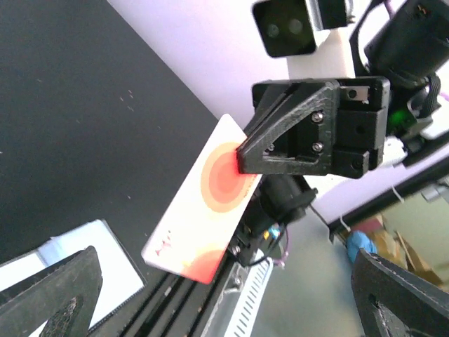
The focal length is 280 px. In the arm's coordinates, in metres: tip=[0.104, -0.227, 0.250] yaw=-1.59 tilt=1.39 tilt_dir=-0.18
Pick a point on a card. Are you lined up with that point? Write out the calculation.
Card: pixel (187, 243)
Where the gripper would land if lowered vertically: below the picture
Offset right in the picture ≈ 0.005 m
Offset up in the picture ≈ 0.031 m
Picture right, in the arm's axes = (cos(yaw), sin(yaw)) = (cos(-1.59), sin(-1.59)) = (-0.019, -1.000)
Picture up, in the arm's axes = (-sin(yaw), cos(yaw)) = (1.000, -0.019)
Move = offset right × picture right + offset up × picture up = 0.005 × (-0.019, -1.000) + 0.031 × (1.000, -0.019) = (0.031, -0.006) m
Target = tip + move = (0.104, -0.227) + (0.031, -0.006) = (0.135, -0.233) m
Distance to move = √(0.031² + (-0.006)²) = 0.032 m
Lined up (within 0.02 m)? 0.032 ≥ 0.02, so no
